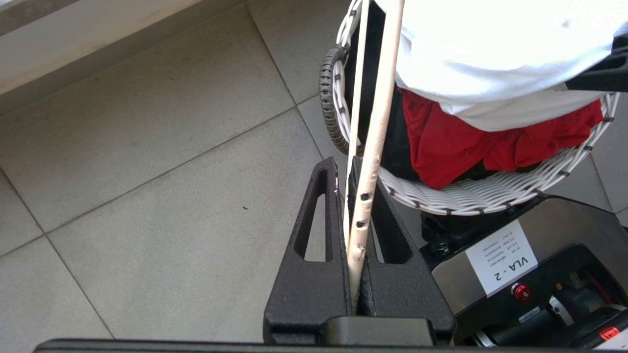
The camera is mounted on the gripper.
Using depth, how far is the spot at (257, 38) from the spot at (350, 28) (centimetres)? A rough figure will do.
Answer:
36 centimetres
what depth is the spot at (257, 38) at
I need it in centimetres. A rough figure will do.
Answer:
67 centimetres
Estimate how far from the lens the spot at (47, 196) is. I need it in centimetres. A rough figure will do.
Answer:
66 centimetres
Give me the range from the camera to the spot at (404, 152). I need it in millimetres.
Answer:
433 millimetres
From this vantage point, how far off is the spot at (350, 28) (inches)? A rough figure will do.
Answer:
14 inches
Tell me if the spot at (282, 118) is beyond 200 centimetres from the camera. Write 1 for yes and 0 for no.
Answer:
0
